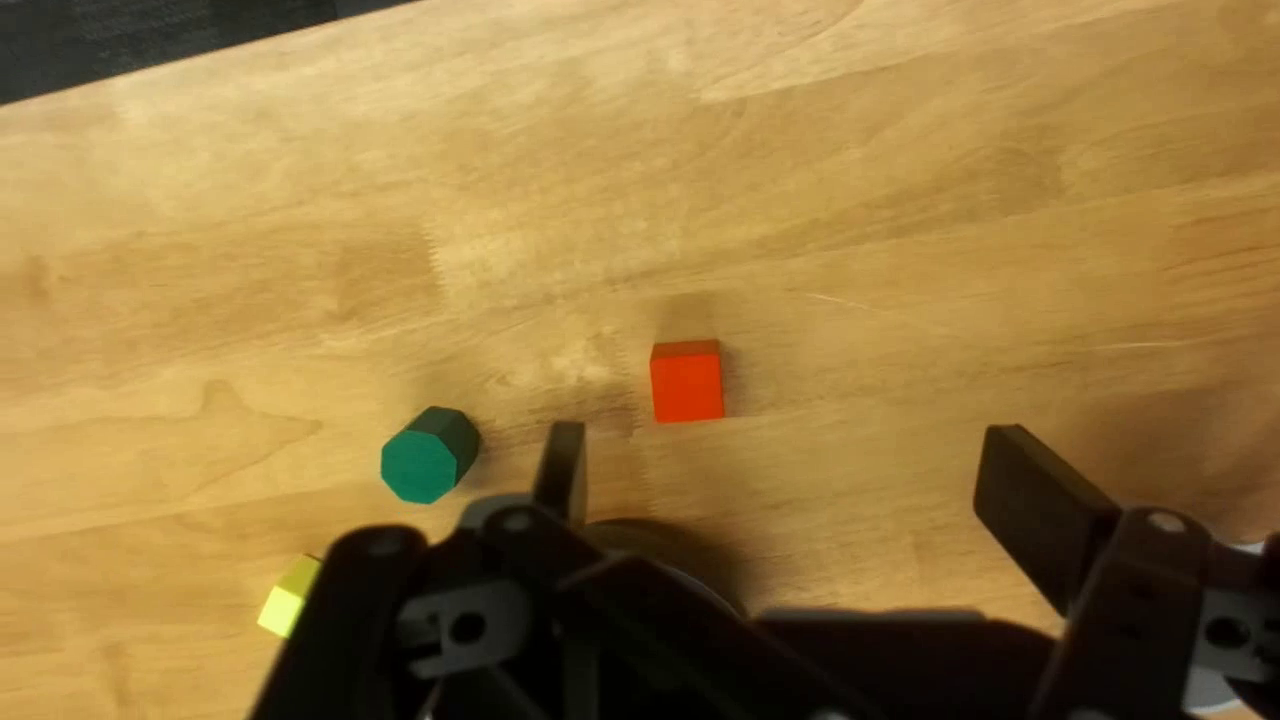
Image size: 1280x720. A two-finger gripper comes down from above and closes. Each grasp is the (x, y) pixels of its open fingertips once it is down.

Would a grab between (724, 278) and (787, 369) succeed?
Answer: No

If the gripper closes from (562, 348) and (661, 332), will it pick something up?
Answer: No

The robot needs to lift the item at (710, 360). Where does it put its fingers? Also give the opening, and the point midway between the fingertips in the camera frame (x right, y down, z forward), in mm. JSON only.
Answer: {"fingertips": [[632, 380], [742, 369]], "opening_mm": 54, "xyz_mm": [22, 5, 362]}

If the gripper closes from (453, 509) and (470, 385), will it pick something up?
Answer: Yes

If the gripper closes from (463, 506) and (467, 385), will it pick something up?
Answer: Yes

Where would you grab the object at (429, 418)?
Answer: [[395, 405], [483, 481]]

